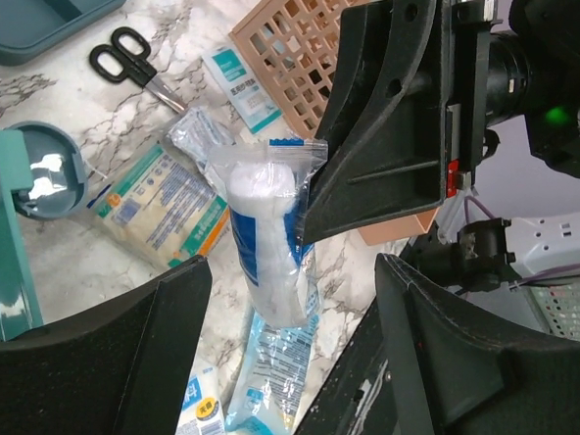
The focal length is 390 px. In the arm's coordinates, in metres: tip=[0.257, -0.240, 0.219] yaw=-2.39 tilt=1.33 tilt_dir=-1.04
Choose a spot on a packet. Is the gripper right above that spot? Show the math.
Packet: at (270, 231)
Spot straight below the gripper: (255, 273)
Gap right in the picture ≈ -0.003 m
Gap up in the picture ≈ 0.014 m
Picture right, in the arm's axes = (cos(yaw), sin(yaw)) = (cos(-2.39), sin(-2.39)) = (-0.731, -0.683)
Picture up, in the arm's axes = (-sin(yaw), cos(yaw)) = (0.683, -0.731)
Move = gap right × picture right + gap up × picture up = -0.003 × (-0.731, -0.683) + 0.014 × (0.683, -0.731) = (0.012, -0.008) m
New position = tip + move = (0.257, -0.240) + (0.012, -0.008) = (0.269, -0.248) m
Length of the move = √(0.012² + (-0.008)²) = 0.014 m
Lined up (within 0.02 m)? 0.014 < 0.02, so yes
